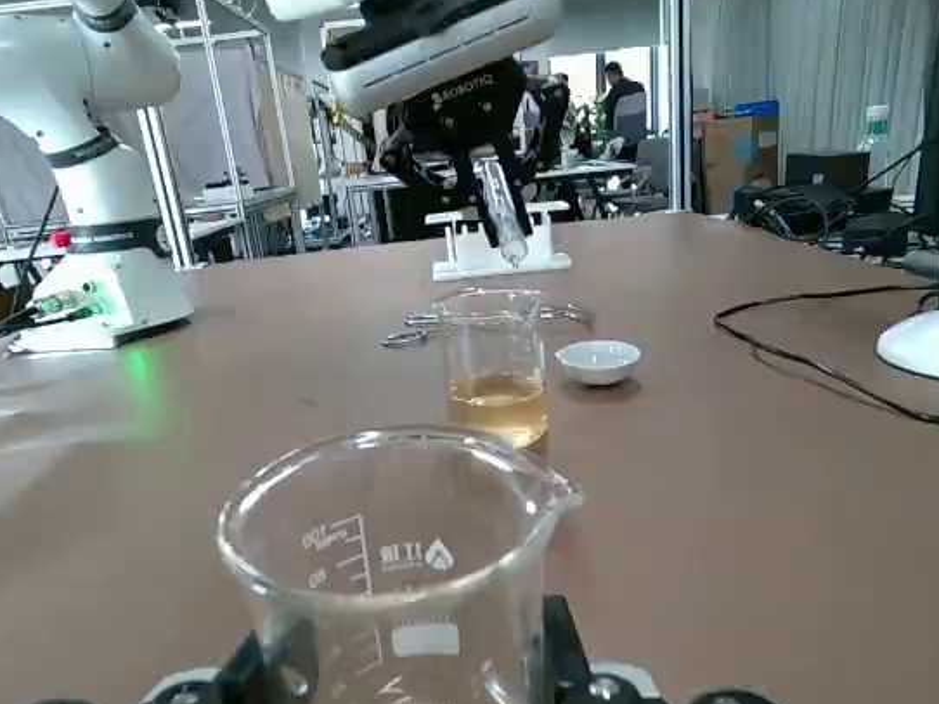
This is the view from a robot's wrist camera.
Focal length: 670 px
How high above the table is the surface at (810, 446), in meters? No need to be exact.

0.00m.

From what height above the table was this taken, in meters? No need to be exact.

0.20m.

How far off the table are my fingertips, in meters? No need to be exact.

0.10m.

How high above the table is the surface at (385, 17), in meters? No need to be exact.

0.27m.

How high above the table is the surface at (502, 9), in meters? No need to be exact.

0.26m.

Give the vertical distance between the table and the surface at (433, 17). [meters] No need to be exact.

0.26m.

